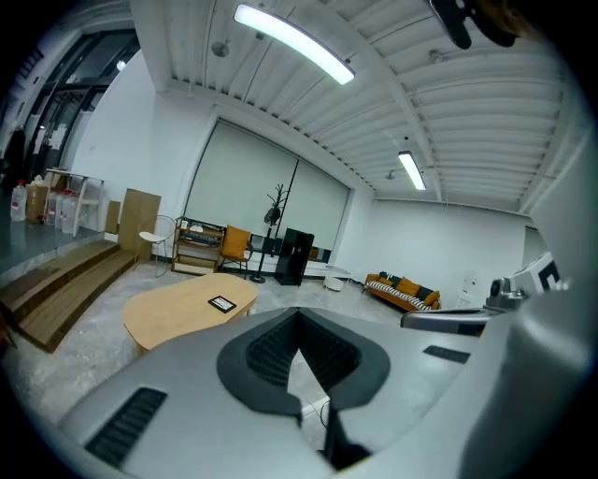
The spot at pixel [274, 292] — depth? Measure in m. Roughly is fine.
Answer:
2.3
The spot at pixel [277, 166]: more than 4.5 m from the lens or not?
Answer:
no
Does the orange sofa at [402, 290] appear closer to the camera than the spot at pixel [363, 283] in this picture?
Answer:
yes
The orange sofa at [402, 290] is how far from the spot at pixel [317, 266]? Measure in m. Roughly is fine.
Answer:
2.3
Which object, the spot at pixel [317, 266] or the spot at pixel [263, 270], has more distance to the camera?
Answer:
spot at pixel [317, 266]
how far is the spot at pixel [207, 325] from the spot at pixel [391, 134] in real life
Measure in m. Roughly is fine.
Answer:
3.2
